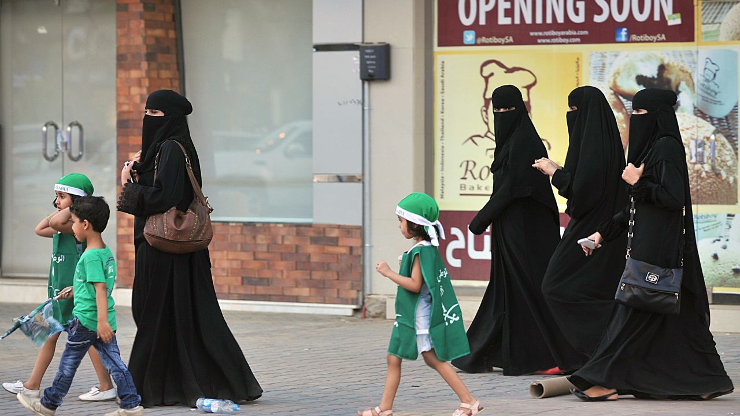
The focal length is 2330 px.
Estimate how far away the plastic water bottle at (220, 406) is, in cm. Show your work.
Endpoints: (195, 404), (240, 408)
True size ≈ 24.7 cm
Size in the image = √((240 - 195)² + (408 - 404)²) = 45 px
Depth = focal length · true size / size in the image = 2330 · 24.7 / 45 = 1278.9 cm
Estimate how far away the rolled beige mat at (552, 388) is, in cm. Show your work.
Endpoints: (529, 392), (574, 385)
True size ≈ 26.9 cm
Size in the image = √((574 - 529)² + (392 - 385)²) = 46 px
Depth = focal length · true size / size in the image = 2330 · 26.9 / 46 = 1362.5 cm
